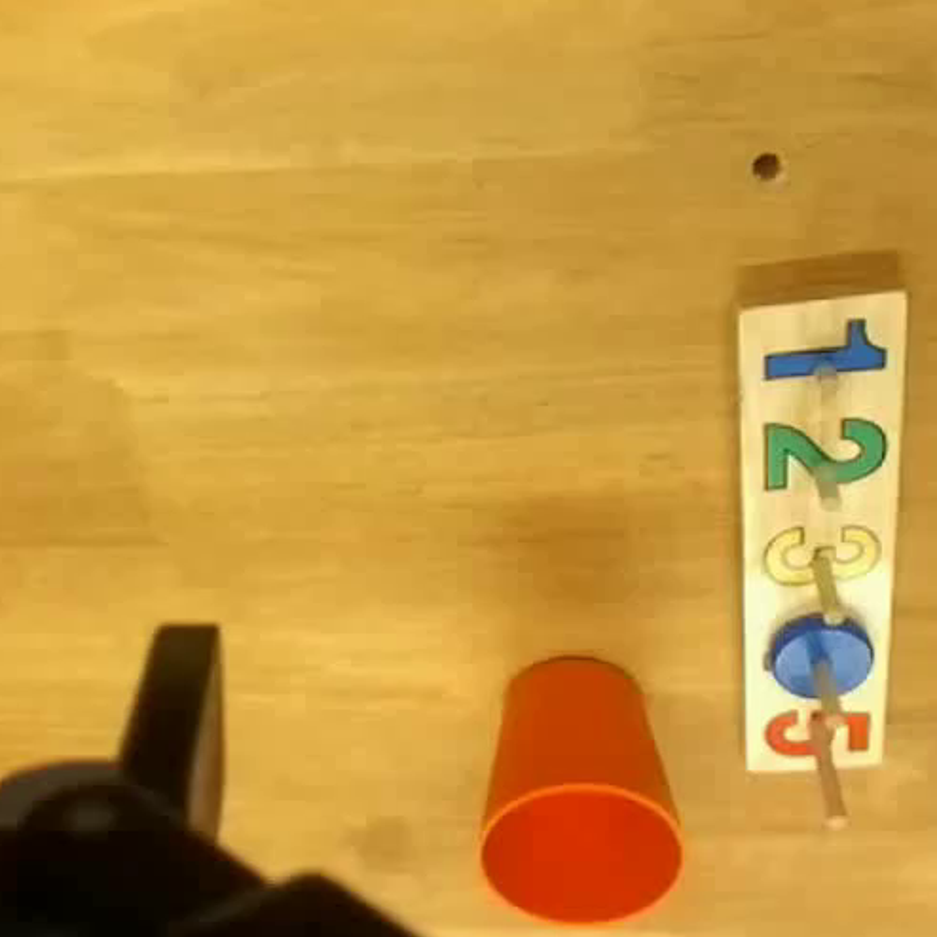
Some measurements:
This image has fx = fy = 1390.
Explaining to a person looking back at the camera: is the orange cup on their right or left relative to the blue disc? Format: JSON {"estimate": "right"}
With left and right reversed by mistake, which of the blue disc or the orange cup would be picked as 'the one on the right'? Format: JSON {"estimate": "the orange cup"}
